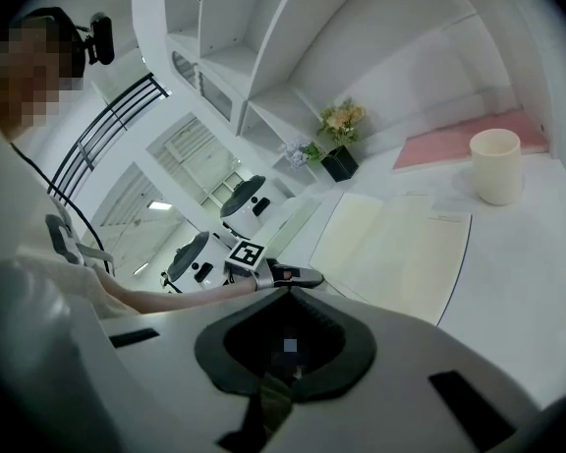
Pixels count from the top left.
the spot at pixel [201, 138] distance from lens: 2590 mm.
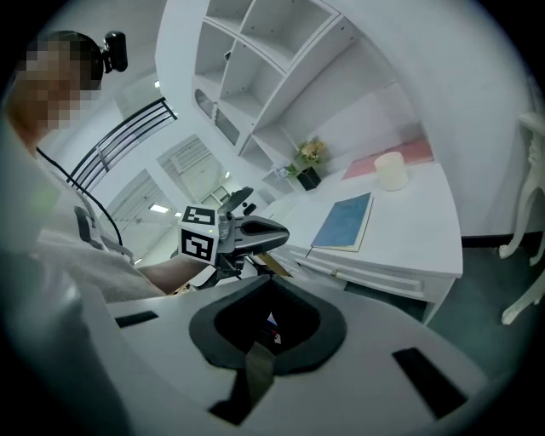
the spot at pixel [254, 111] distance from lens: 718 mm.
